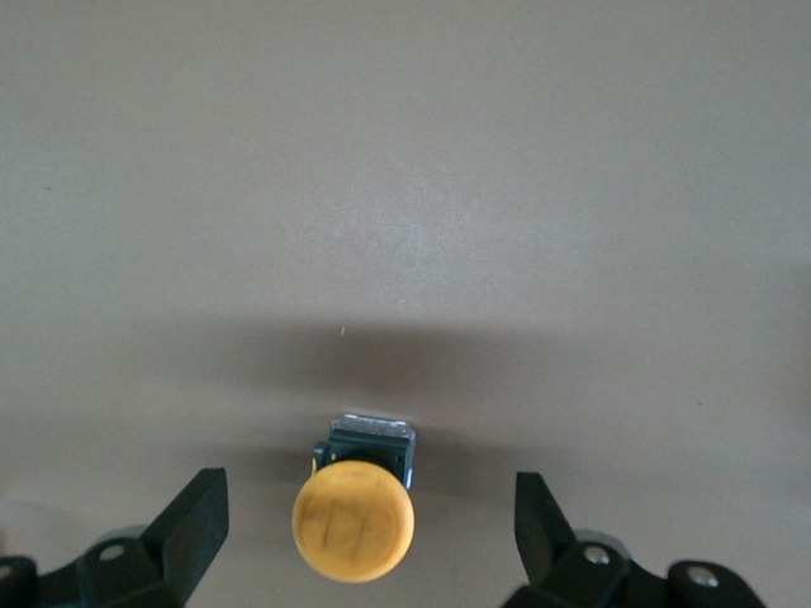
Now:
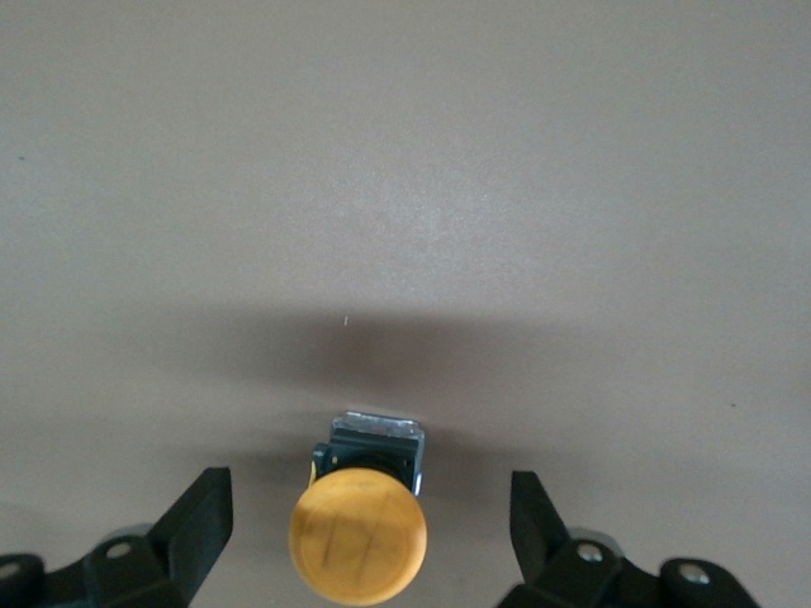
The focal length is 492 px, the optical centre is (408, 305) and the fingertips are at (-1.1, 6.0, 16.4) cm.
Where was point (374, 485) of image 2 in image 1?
[366, 475]
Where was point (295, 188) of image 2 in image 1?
[295, 210]
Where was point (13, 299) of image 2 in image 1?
[39, 316]
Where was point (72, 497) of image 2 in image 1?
[94, 495]
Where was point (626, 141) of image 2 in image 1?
[596, 163]
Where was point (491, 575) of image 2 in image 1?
[480, 565]
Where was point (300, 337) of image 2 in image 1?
[301, 347]
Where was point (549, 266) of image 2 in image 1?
[527, 279]
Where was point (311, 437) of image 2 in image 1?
[311, 437]
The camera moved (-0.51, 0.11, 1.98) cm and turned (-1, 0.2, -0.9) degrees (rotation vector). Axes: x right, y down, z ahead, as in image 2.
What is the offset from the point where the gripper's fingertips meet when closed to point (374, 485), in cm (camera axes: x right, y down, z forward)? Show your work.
Same point in image 1: (366, 475)
Lens distortion: small
Corrected for the turn = (366, 475) rotated by (1, -0.2, 0.9) degrees = (362, 465)
Parallax in y = 465 - 485 = -20 px
Pixels from centre = 465 - 305 = 160 px
Depth = (focal length * move down - pixels from centre * move ahead) / parallax = (492 * 0.11 - 160 * 1.98) / (-20) = (54.12 - 316.8) / (-20) = -262.68 / (-20) = 13.1 cm
Right of the camera = (x - centre x) * depth / focal length = (374 - 408) * 13.1 / 492 = -0.9 cm
Down from the camera = (y - centre y) * depth / focal length = (485 - 305) * 13.1 / 492 = 4.8 cm
From the fingertips = (right, down, depth) - fingertips = (-0.9, 4.8, 13.1) - (-1.1, 6.0, 16.4) = (0.2, -1.2, -3.3) cm
Between the fingers? maybe
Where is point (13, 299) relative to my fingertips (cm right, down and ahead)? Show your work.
Same point in image 1: (39, 316)
Lens distortion: small
Corrected for the turn = (39, 316) rotated by (1, -0.2, 0.9) degrees = (36, 302)
Parallax in x = 36 - 13 = 23 px
Pixels from centre = 36 - 408 = -372 px
Depth = (focal length * move right - pixels from centre * move ahead) / parallax = (492 * (-0.51) - (-372) * 1.98) / 23 = (-250.92 - (-736.56)) / 23 = 485.64 / 23 = 21.1 cm
Right of the camera ~ -17.2 cm
Down from the camera ~ -0.3 cm
From the fingertips = (right, down, depth) - fingertips = (-17.2, -0.3, 21.1) - (-1.1, 6.0, 16.4) = (-16.1, -6.3, 4.7) cm
Between the fingers? no
